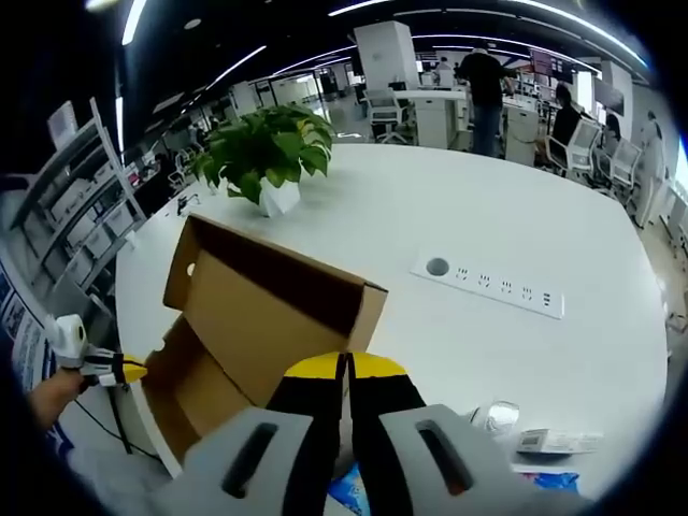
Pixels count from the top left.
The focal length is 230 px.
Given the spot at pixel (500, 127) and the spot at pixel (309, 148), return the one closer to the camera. Out of the spot at pixel (500, 127) and the spot at pixel (309, 148), closest to the camera is the spot at pixel (309, 148).
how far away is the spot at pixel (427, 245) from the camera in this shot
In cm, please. The spot at pixel (427, 245) sits 40.8 centimetres from the camera.
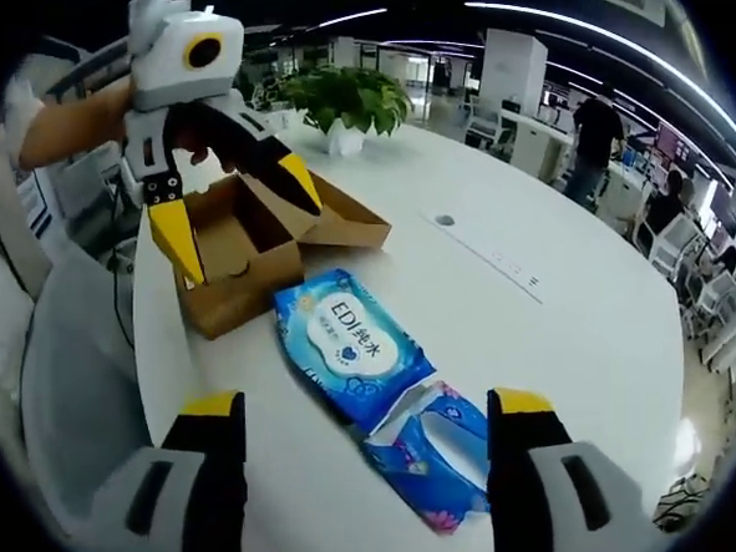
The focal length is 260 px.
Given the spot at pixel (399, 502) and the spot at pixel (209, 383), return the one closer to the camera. Out of the spot at pixel (399, 502) and the spot at pixel (209, 383), closest to the camera is the spot at pixel (399, 502).
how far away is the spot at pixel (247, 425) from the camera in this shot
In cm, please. The spot at pixel (247, 425) sits 22.3 centimetres from the camera.
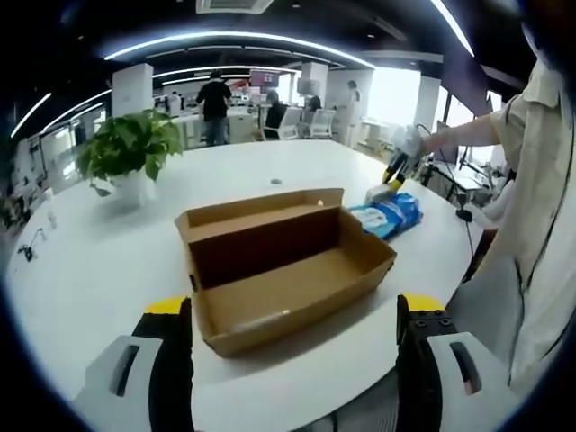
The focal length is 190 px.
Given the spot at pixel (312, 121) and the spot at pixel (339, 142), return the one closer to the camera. Out of the spot at pixel (312, 121) and the spot at pixel (339, 142), closest to the camera is the spot at pixel (312, 121).
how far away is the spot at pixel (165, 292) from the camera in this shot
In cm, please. The spot at pixel (165, 292) sits 25.5 centimetres from the camera.
